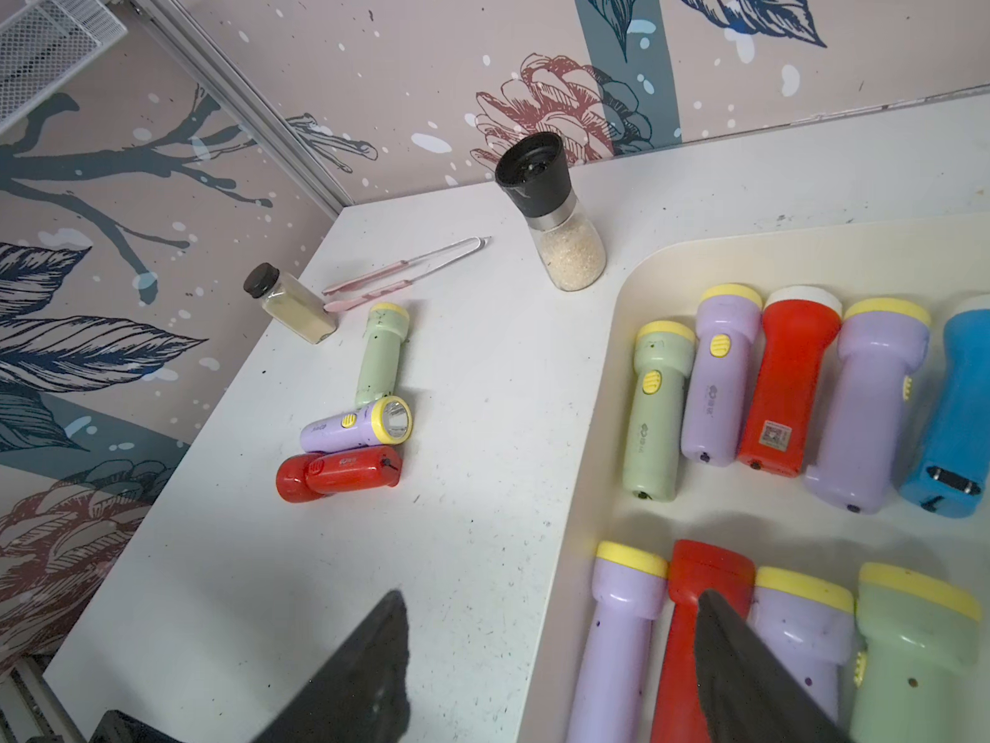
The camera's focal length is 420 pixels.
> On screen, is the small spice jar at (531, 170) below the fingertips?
No.
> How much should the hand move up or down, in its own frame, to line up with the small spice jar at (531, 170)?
The gripper's vertical error to the small spice jar at (531, 170), expressed in its own frame, is 7 cm up.
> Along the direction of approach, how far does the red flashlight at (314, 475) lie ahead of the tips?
Along the tool axis, the red flashlight at (314, 475) sits beyond the tool tip by 26 cm.
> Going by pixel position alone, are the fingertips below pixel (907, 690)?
No.
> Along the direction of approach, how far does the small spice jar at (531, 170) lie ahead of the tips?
Along the tool axis, the small spice jar at (531, 170) sits beyond the tool tip by 32 cm.
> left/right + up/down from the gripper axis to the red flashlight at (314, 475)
To line the gripper up with the red flashlight at (314, 475) in its own frame, it should move 23 cm to the left and 18 cm down.
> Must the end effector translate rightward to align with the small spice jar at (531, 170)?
no
